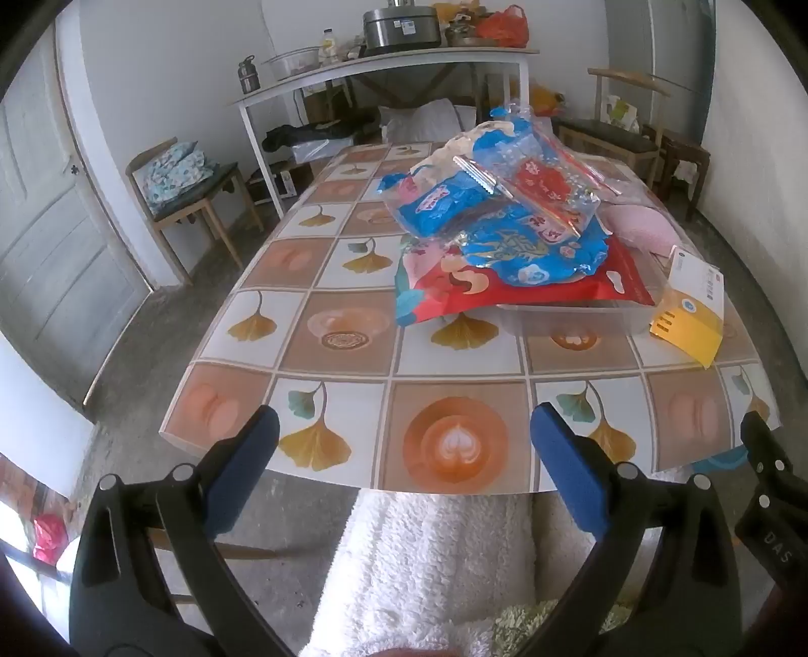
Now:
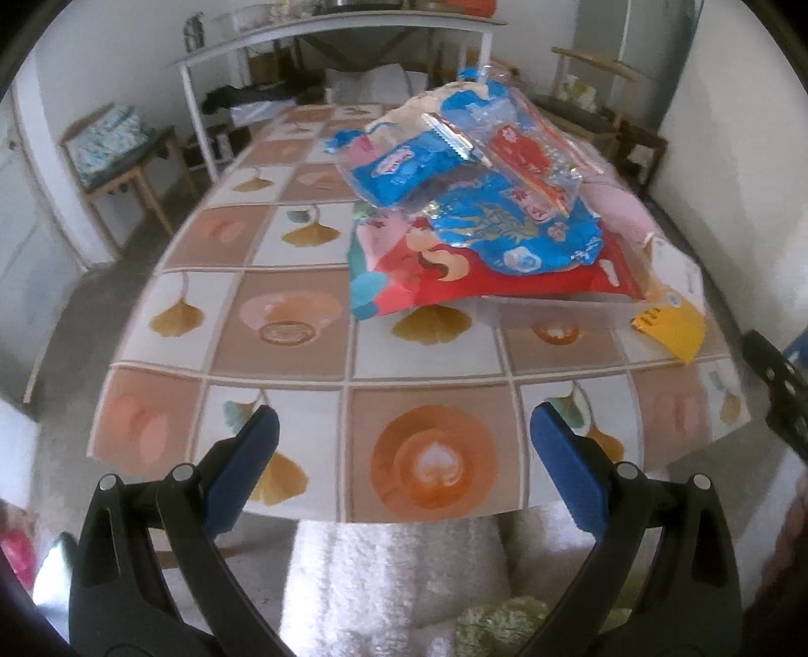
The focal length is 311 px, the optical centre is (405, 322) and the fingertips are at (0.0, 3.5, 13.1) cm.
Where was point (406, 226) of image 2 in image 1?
[442, 252]
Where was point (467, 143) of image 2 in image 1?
[492, 180]
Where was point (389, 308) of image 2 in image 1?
[424, 317]
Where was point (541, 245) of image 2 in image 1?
[550, 261]
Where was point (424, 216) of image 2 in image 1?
[456, 244]
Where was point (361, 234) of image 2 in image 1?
[406, 260]
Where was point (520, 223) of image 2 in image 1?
[533, 245]
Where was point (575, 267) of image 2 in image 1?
[581, 278]
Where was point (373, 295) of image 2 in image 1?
[412, 308]
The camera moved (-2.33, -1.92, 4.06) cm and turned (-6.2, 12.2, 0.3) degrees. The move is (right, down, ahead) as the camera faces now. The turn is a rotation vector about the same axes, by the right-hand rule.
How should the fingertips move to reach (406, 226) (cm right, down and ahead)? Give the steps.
Match in image 1: (442, 252)
Lens distortion: small
Without the rotation = (442, 252) rotated by (6.2, -12.2, -0.3) degrees = (375, 216)
Parallax in x = 375 - 406 = -31 px
Pixels from centre = 375 - 405 = -30 px
Depth = (focal length × move right - pixels from centre × move ahead) / parallax = (311 × (-2.33) - (-30) × 4.06) / (-31) = (-724.63 - (-121.8)) / (-31) = -602.83 / (-31) = 19.4 cm
Right of the camera ≈ 0.1 cm
Down from the camera ≈ -6.2 cm
Offset = (right, down, depth) - fingertips = (0.1, -6.2, 19.4) - (0.0, 3.5, 13.1) = (0.1, -9.7, 6.3) cm
Would closing now pinch that exact spot? no
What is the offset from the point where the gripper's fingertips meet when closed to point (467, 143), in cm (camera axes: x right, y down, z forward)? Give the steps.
Match in image 1: (492, 180)
Lens distortion: large, but it has little effect on this depth
Without the rotation = (492, 180) rotated by (6.2, -12.2, -0.3) degrees = (426, 143)
Parallax in x = 426 - 467 = -41 px
Pixels from centre = 426 - 405 = 21 px
Depth = (focal length × move right - pixels from centre × move ahead) / parallax = (311 × (-2.33) - 21 × 4.06) / (-41) = (-724.63 - 85.26) / (-41) = -809.89 / (-41) = 19.8 cm
Right of the camera ≈ 4.6 cm
Down from the camera ≈ -13.1 cm
Offset = (right, down, depth) - fingertips = (4.6, -13.1, 19.8) - (0.0, 3.5, 13.1) = (4.6, -16.6, 6.7) cm
Would closing now pinch that exact spot? no
